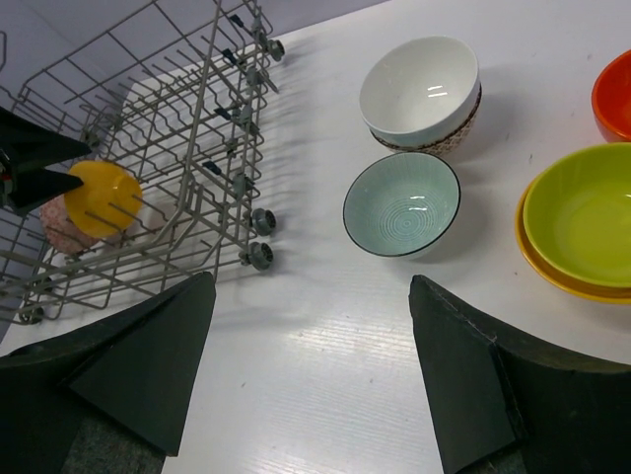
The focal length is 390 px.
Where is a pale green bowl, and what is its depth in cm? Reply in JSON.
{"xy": [401, 202], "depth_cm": 38.6}
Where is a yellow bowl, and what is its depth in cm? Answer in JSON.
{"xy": [108, 188], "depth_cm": 51.7}
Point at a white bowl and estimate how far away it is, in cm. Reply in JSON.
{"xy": [419, 93], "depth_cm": 40.5}
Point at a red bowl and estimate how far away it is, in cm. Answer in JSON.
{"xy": [612, 88], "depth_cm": 32.4}
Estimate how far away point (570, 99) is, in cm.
38.7
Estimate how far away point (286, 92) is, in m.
0.611
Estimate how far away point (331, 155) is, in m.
0.505
